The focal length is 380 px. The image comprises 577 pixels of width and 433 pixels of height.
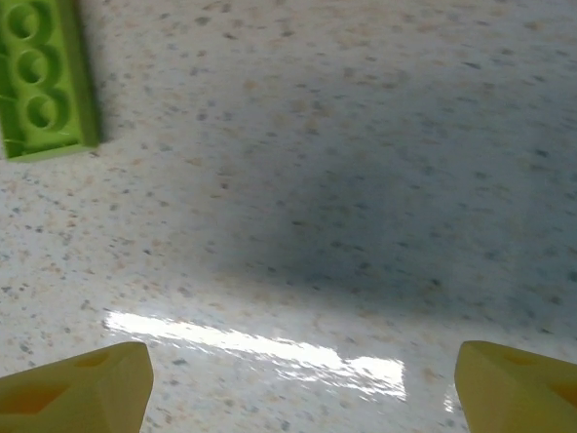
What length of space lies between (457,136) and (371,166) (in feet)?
0.102

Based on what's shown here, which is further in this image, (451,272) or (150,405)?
(150,405)

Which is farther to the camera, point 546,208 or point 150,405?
point 150,405

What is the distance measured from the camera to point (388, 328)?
13.8 cm

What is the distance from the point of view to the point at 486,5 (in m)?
0.126

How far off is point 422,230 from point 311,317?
52mm

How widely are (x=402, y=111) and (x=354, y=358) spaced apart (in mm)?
91

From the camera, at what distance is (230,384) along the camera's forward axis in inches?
5.86

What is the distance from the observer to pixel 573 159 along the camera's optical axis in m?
0.126

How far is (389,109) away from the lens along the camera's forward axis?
0.133 m

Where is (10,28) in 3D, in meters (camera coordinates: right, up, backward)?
(-0.101, 0.068, -0.140)

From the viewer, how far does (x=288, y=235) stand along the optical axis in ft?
0.464

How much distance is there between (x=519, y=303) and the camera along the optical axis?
0.431 feet

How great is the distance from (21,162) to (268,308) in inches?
4.20

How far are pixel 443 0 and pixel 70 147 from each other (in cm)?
14.0

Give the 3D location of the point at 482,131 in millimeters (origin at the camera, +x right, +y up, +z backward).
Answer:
(67, 29, -129)

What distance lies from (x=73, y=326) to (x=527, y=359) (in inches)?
6.29

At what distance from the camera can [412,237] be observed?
0.135 metres

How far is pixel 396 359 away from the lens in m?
0.139

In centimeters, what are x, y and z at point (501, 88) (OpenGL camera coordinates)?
(7.3, 4.4, -12.8)
